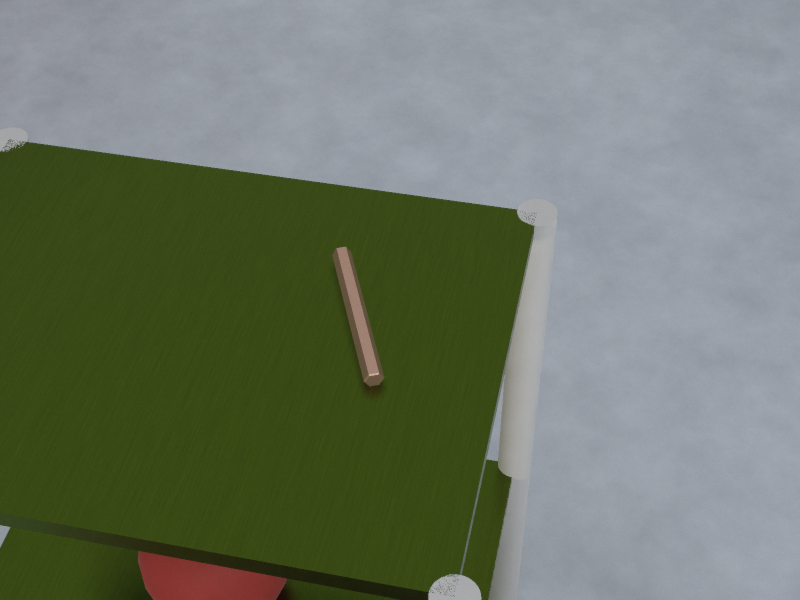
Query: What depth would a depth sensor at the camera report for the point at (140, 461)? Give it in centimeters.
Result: 55.0
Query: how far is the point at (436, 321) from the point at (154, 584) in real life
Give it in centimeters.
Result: 21.9
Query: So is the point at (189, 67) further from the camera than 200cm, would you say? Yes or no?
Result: No
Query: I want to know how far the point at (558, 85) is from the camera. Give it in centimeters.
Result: 143.5
